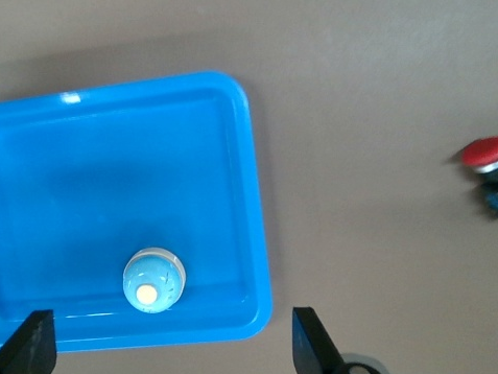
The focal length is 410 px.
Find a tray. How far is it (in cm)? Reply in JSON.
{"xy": [20, 188], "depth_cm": 42.3}
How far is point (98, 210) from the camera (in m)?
0.42
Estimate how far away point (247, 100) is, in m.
0.39
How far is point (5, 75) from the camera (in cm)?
40.8
